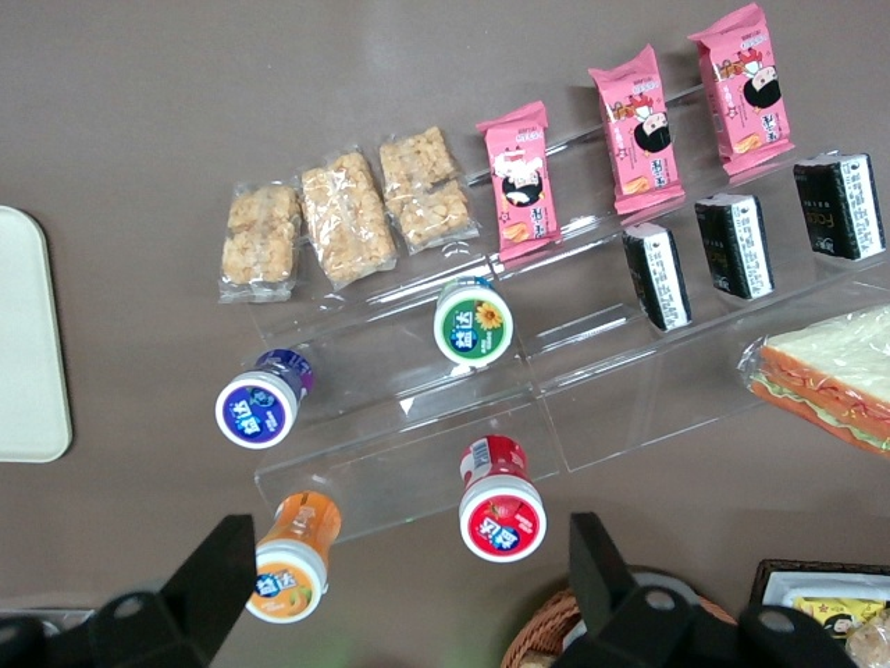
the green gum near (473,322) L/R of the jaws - Right
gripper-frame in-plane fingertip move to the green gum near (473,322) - 24 mm to the right, then 34 mm up
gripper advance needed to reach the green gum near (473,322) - 220 mm
